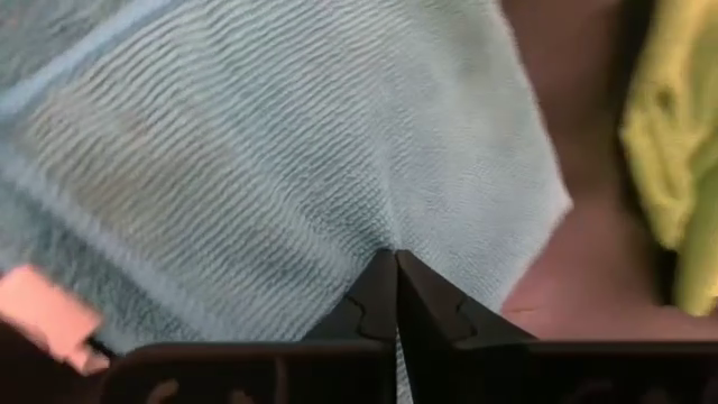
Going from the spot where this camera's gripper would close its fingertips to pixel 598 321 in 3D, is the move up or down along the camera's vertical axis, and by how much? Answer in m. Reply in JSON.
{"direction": "down", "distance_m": 0.046}

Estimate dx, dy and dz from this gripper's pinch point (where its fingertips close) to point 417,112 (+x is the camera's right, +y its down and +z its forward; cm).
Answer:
(0.9, -5.0, 1.2)

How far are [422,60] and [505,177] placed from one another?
0.056m

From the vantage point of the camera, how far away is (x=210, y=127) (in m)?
0.089

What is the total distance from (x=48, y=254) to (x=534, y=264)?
17.9 cm

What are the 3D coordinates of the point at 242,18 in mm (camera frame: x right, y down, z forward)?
(-30, -47, 91)

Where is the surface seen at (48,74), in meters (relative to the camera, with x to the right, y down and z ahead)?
(-0.066, -0.028, 0.076)

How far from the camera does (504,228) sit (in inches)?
5.60

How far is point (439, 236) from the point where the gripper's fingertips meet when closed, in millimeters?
26

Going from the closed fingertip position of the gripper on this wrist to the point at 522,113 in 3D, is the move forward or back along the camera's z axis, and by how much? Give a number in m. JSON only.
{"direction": "forward", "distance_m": 0.035}

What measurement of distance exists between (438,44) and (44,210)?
120mm

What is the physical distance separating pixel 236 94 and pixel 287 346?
0.075 m

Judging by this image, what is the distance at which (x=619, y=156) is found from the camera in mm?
213

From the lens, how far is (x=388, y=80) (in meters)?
0.115

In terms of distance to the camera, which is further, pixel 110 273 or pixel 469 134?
pixel 469 134

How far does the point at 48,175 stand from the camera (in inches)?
3.00

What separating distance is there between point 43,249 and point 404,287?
81mm

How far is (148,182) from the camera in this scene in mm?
85

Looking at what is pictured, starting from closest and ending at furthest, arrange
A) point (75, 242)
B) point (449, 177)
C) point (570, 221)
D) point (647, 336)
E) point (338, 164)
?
point (75, 242), point (338, 164), point (449, 177), point (570, 221), point (647, 336)

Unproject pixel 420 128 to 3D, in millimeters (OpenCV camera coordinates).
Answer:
(20, -26, 123)

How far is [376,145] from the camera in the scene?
112 millimetres

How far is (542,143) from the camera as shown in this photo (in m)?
0.151

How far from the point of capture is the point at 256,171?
0.095 meters

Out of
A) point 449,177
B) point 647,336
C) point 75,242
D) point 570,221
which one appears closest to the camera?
point 75,242

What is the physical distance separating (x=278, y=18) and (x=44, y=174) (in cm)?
6.5

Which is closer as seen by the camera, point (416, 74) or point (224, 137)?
point (224, 137)

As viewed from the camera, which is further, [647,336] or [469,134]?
[647,336]
